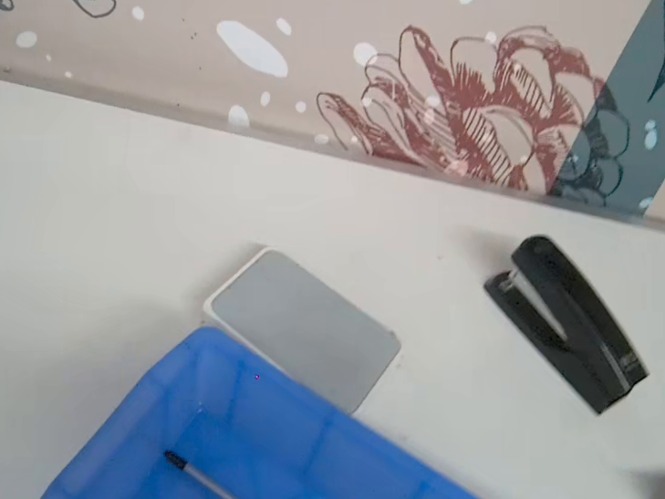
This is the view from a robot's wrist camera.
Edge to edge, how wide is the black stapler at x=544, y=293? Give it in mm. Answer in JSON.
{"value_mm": 48}
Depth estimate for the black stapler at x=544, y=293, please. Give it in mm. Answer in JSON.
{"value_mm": 383}
